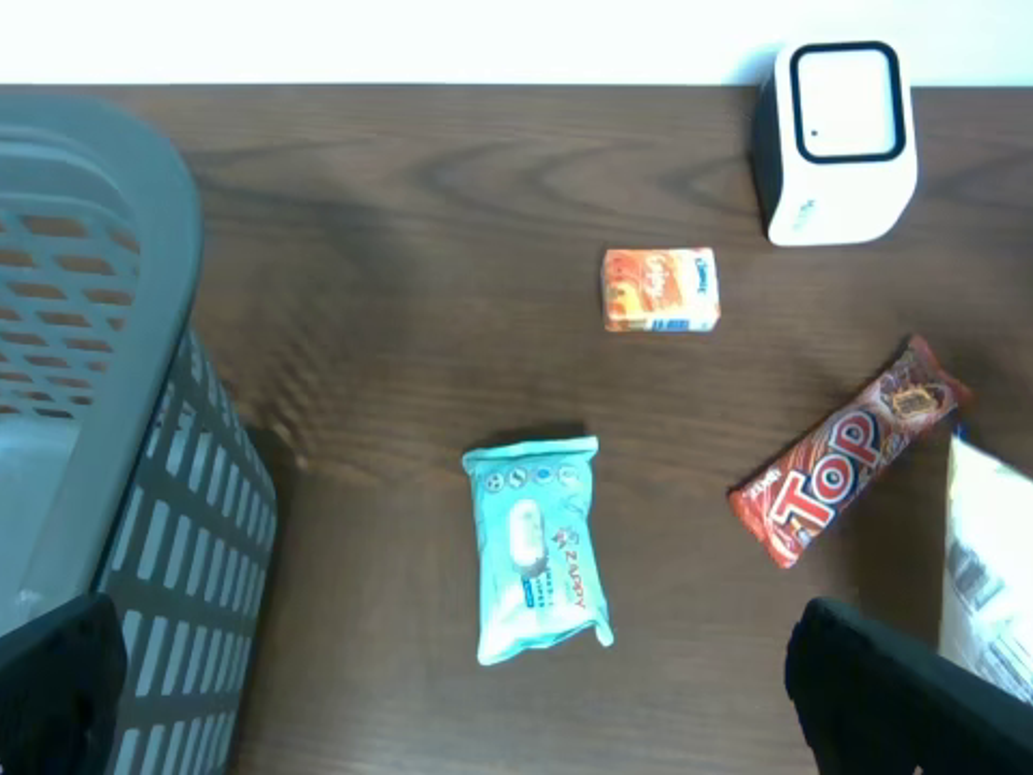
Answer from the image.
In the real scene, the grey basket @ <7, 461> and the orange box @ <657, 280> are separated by 45.2 cm, point to point.
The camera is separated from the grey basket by 46.0 cm.
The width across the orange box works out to 7.6 cm.
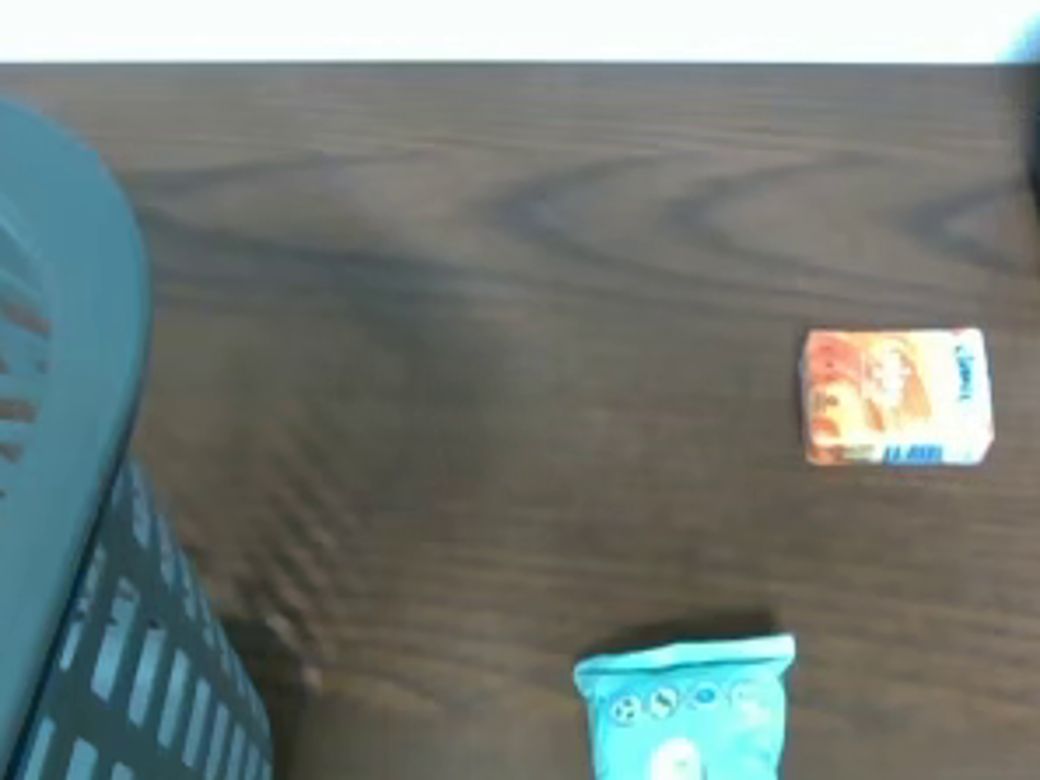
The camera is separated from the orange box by 47.7 cm.
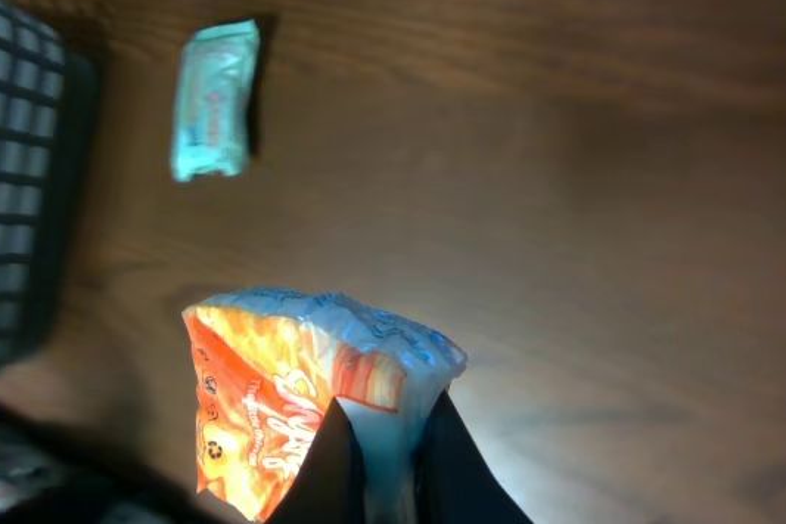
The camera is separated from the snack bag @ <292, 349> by 9.7 cm.
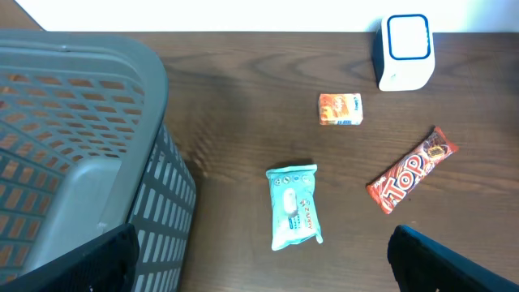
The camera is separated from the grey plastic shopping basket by 46.0 cm.
